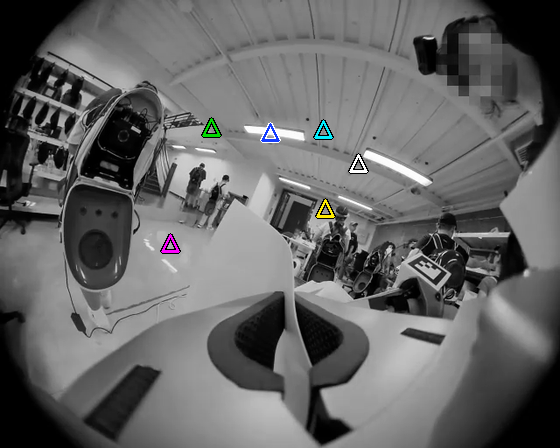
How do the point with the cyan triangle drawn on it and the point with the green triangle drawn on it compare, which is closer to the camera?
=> point with the cyan triangle drawn on it
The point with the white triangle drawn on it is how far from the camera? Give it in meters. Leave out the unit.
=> 2.46
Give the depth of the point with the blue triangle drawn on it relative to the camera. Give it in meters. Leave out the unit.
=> 2.13
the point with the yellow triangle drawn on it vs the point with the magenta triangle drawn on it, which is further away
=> point with the yellow triangle drawn on it
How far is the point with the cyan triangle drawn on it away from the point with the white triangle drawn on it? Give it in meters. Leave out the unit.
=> 1.04
